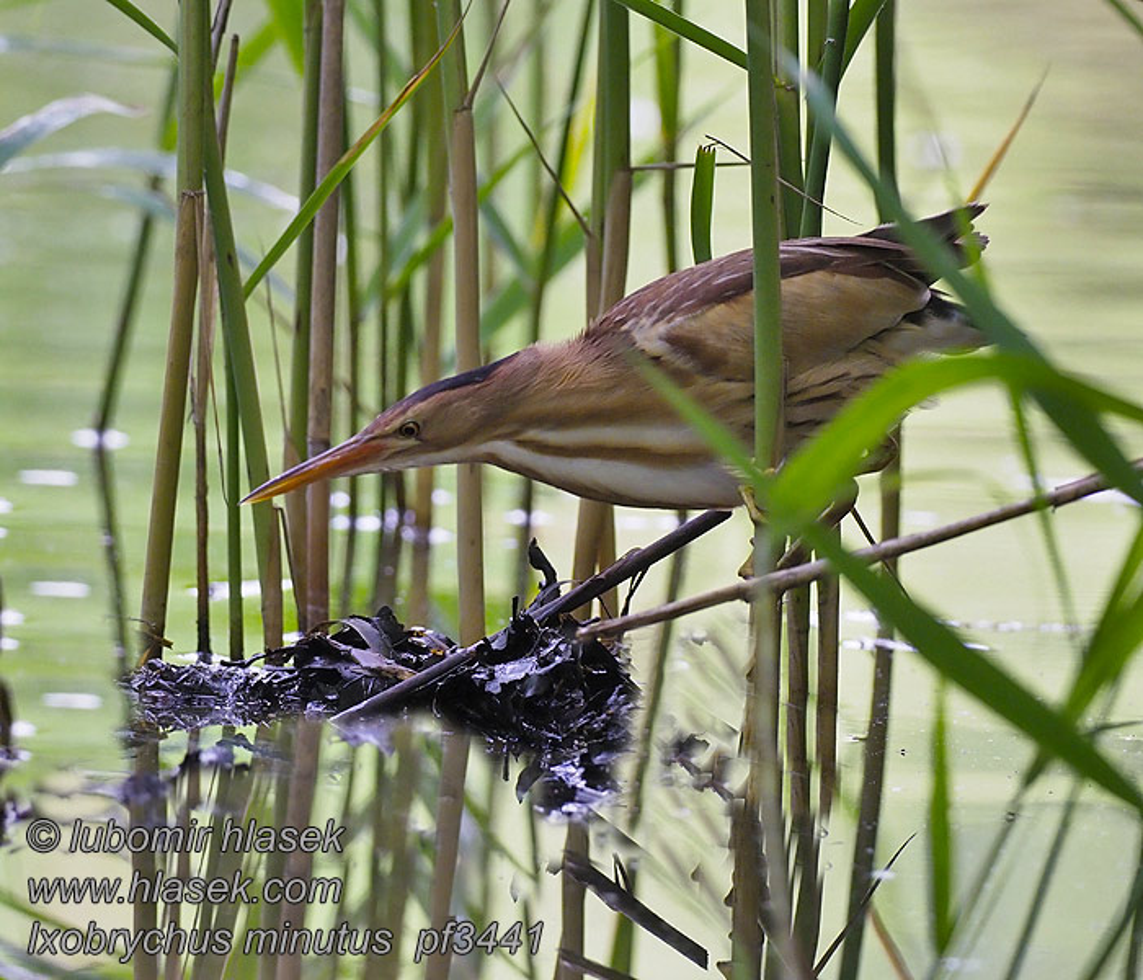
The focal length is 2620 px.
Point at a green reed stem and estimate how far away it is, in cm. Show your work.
Position in the image: (245, 391)
Opposite edges: (211, 126), (280, 645)
Size in the image = sqrt((280 - 211)**2 + (645 - 126)**2) = 524 px
Physical size ~ 24.2 cm
Distance from the camera = focal length * physical size / size in the image = 2620 * 24.2 / 524 = 121.0 cm
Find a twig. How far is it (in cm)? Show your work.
Position in the image: (867, 552)
Opposite edges: (578, 636), (1142, 464)
Size in the image = sqrt((1142 - 578)**2 + (636 - 464)**2) = 590 px
Physical size ~ 21.9 cm
Distance from the camera = focal length * physical size / size in the image = 2620 * 21.9 / 590 = 97.3 cm
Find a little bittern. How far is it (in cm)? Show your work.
Position in the image: (698, 348)
Opposite edges: (247, 498), (978, 244)
Size in the image = sqrt((978 - 247)**2 + (498 - 244)**2) = 774 px
Physical size ~ 35.1 cm
Distance from the camera = focal length * physical size / size in the image = 2620 * 35.1 / 774 = 118.8 cm
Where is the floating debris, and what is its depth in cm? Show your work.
Position in the image: (446, 678)
Opposite edges: (133, 693), (627, 673)
Size in the image = sqrt((627 - 133)**2 + (693 - 673)**2) = 494 px
Physical size ~ 22.7 cm
Distance from the camera = focal length * physical size / size in the image = 2620 * 22.7 / 494 = 120.4 cm
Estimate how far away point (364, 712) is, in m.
1.18
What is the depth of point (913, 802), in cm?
112.8
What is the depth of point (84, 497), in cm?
157.4
